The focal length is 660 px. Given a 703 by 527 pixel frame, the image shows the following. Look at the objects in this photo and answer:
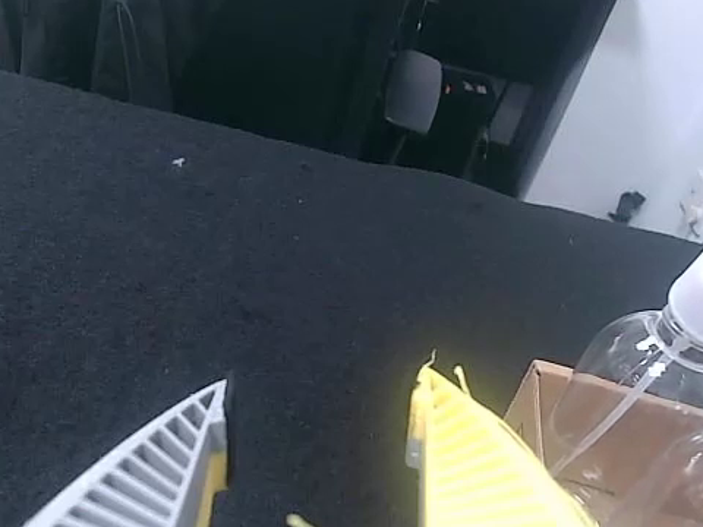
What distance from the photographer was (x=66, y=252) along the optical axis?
0.385 m

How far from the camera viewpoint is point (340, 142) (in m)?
0.757

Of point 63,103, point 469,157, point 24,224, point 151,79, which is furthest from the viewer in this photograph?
point 469,157

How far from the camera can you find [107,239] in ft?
1.325

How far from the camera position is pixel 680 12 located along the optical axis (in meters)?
1.623

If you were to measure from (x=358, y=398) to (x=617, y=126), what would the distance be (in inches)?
65.59

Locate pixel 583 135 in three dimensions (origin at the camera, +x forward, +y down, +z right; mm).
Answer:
(1847, -342, 618)

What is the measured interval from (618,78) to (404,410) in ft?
5.322

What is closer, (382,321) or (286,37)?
(382,321)

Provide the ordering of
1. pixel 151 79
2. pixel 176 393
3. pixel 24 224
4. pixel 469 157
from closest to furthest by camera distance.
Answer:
pixel 176 393
pixel 24 224
pixel 151 79
pixel 469 157

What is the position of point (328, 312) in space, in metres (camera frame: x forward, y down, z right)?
(0.397, 0.029, -0.014)

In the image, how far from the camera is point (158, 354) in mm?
339

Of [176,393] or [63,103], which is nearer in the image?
[176,393]

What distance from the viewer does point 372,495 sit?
0.997 feet

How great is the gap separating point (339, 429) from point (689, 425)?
0.179 meters

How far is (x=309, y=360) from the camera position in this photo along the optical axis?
36.1 cm

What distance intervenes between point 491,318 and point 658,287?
0.150m

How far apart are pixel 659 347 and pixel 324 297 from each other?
0.811ft

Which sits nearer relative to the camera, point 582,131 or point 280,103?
point 280,103

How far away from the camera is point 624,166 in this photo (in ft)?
6.089

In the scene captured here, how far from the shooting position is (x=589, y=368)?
201 mm

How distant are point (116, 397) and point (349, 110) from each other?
19.57 inches

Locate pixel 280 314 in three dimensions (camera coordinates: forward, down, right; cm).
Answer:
(38.6, 3.0, -4.2)
